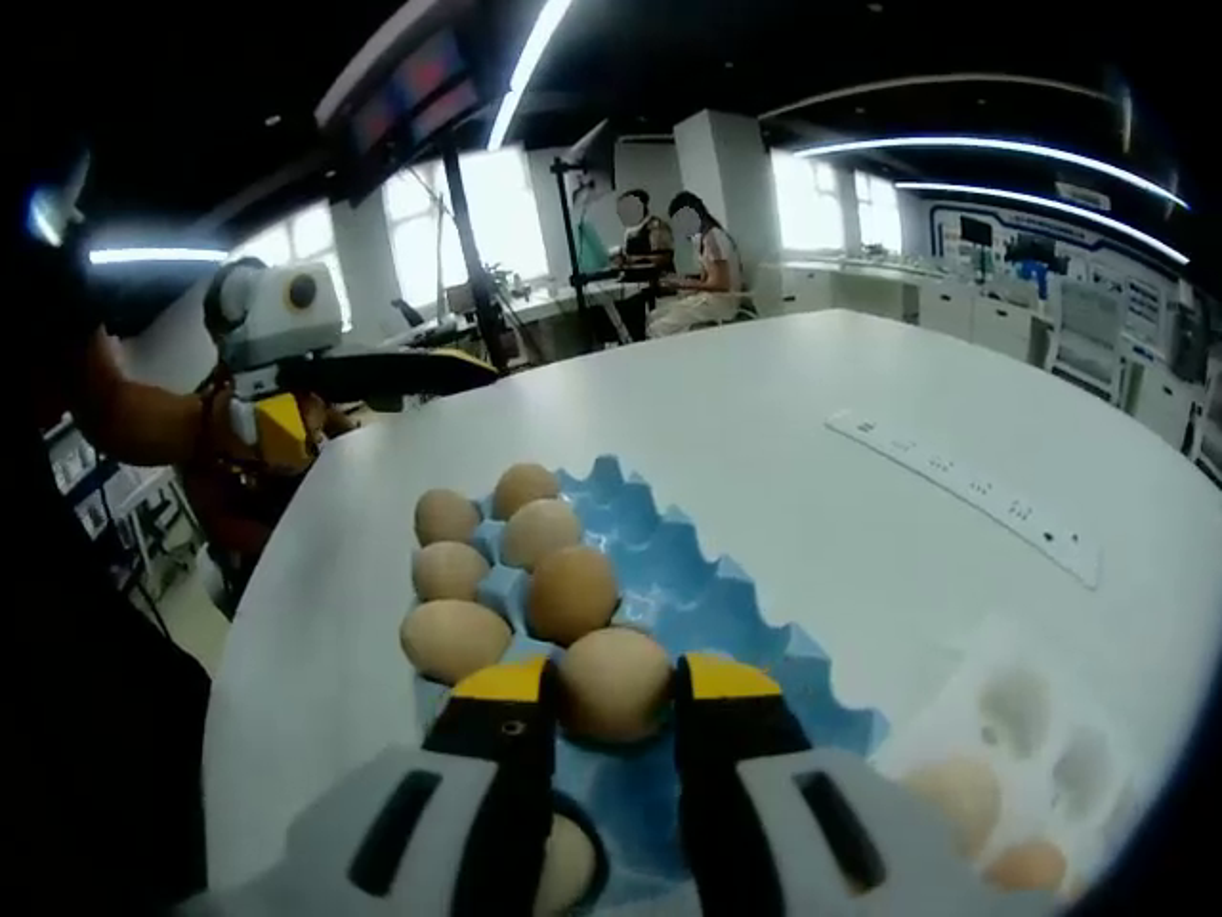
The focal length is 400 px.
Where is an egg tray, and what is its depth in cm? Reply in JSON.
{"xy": [694, 602], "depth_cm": 16.2}
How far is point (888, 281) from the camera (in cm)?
223.5
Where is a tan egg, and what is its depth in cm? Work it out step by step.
Pixel: (545, 526)
Opposite edges: (500, 553), (573, 512)
Span in pixels = √((573 − 500)² + (553 − 512)²) = 84 px
Actual span ≈ 4.1 cm
Distance = focal length × actual span ÷ span in pixels = 400 × 4.1 ÷ 84 = 19.5 cm
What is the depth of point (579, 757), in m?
0.099
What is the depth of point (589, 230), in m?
1.543
